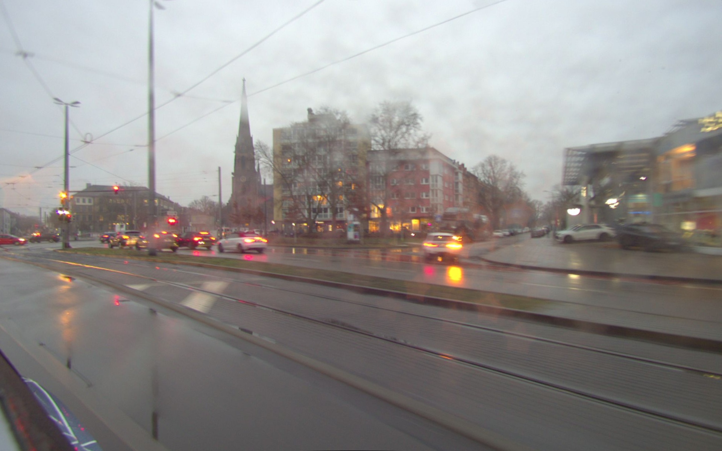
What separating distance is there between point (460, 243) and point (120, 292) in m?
14.8

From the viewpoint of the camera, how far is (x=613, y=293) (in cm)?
879

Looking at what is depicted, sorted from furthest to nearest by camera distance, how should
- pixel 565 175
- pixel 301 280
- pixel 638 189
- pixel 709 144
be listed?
pixel 638 189 → pixel 565 175 → pixel 709 144 → pixel 301 280

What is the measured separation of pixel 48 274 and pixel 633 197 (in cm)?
3600

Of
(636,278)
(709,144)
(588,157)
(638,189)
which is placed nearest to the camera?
(636,278)

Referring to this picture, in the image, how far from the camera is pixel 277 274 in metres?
11.9

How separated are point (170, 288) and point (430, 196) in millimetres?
70066

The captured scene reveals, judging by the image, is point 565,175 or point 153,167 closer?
point 153,167

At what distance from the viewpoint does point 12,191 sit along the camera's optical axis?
36.1 meters

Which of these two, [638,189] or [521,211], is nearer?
[521,211]

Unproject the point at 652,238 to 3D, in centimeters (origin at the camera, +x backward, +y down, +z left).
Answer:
(-2180, 79, -1728)

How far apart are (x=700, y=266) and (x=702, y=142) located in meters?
10.9

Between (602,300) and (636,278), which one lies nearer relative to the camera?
(602,300)

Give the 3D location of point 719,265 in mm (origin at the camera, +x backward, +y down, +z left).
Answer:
(-14610, 1569, -14160)

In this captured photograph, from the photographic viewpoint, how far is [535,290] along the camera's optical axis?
9.41 m

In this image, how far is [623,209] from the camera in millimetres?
35915

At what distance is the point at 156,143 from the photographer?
20.3m

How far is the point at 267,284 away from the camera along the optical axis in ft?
33.4

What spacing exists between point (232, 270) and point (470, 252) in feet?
37.8

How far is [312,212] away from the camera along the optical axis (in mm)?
65353

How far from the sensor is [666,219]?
27206 millimetres

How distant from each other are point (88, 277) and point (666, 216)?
35413 mm

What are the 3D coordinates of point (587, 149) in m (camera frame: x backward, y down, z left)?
(-27.86, -5.40, -17.22)
